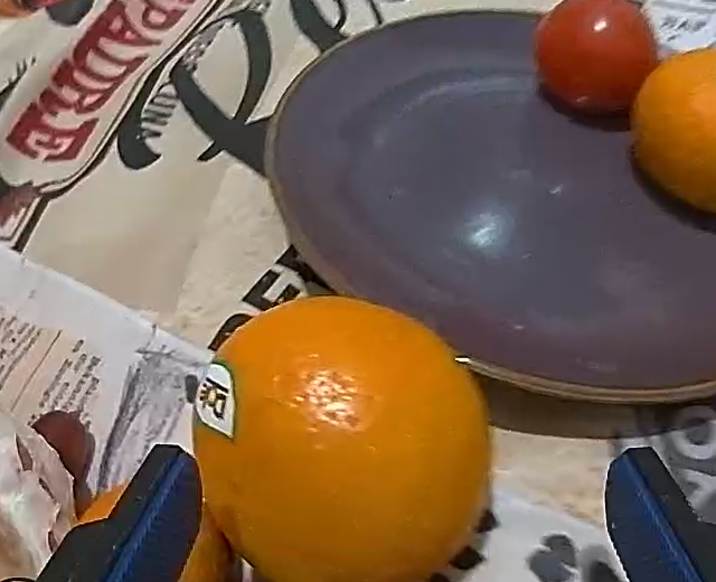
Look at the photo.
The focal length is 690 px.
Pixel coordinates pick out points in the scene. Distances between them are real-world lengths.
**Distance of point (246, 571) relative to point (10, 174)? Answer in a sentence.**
A straight line from point (10, 174) to point (246, 571) would be 195 mm long.

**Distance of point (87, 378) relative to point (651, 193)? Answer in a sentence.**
A straight line from point (651, 193) to point (87, 378) would be 195 mm long.

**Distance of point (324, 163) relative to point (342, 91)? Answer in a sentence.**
A straight line from point (342, 91) to point (324, 163) would be 38 mm long.

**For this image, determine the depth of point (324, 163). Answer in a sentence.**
The camera's distance to point (324, 163) comes out to 218 mm.

